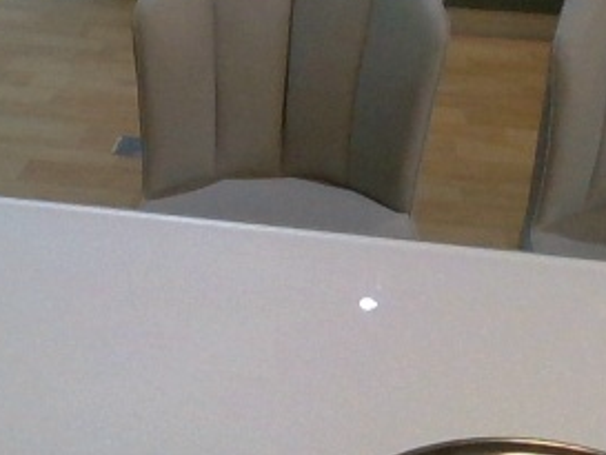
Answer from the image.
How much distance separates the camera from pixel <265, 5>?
1.40 m

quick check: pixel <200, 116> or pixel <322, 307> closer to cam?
pixel <322, 307>

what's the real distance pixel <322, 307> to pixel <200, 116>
0.77 m

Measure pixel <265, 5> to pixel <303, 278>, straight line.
0.74 m

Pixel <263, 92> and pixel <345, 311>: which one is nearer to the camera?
pixel <345, 311>

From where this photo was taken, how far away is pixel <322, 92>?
1.45 m

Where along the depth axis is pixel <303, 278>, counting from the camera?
0.77 m

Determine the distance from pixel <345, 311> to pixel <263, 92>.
0.79 m

